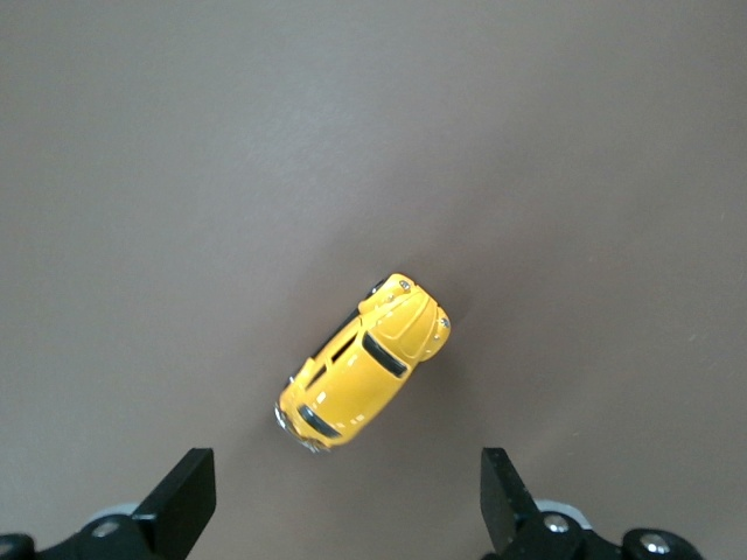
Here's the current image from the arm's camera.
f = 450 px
finger-to-yellow beetle car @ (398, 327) gap: 83 mm.
